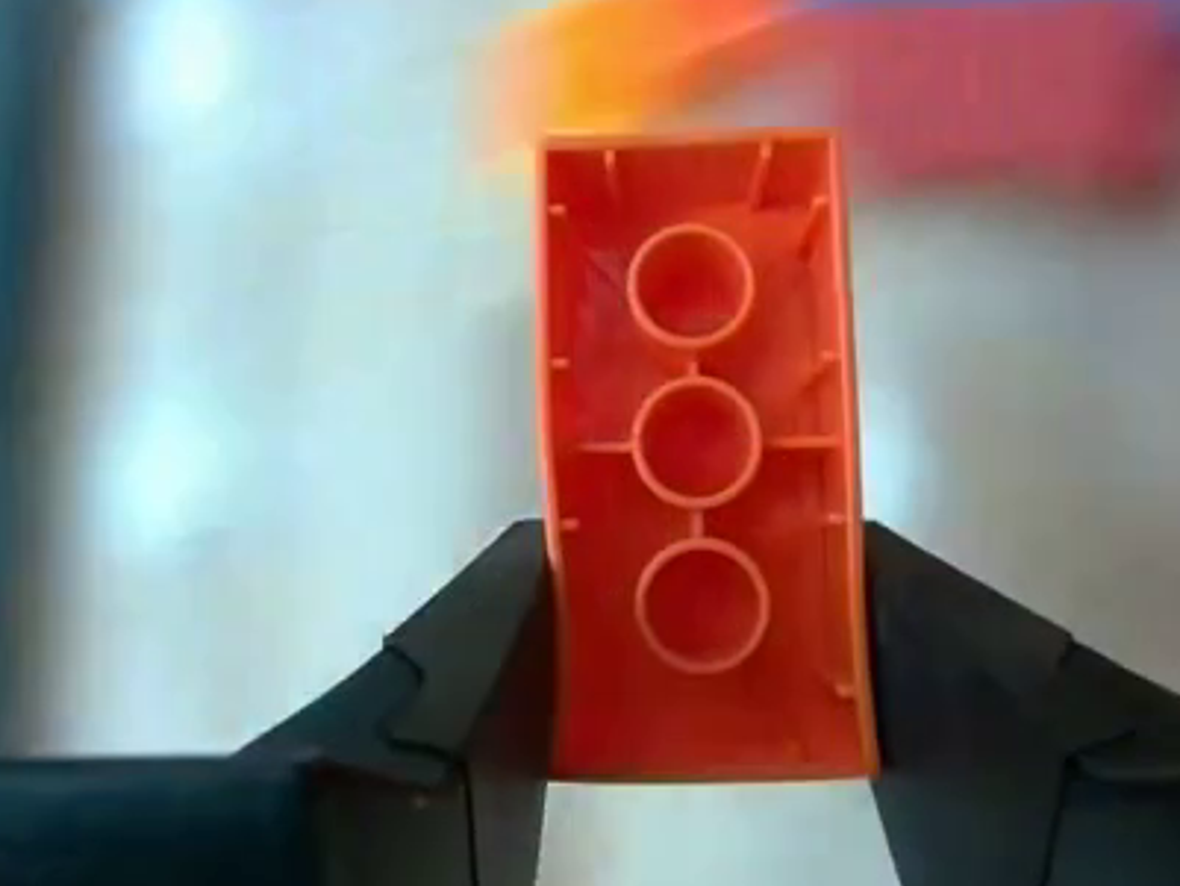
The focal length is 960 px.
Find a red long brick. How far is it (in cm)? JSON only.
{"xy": [701, 504], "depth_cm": 9.0}
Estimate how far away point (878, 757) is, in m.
0.09
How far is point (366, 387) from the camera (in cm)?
24.9
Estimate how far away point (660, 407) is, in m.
0.09
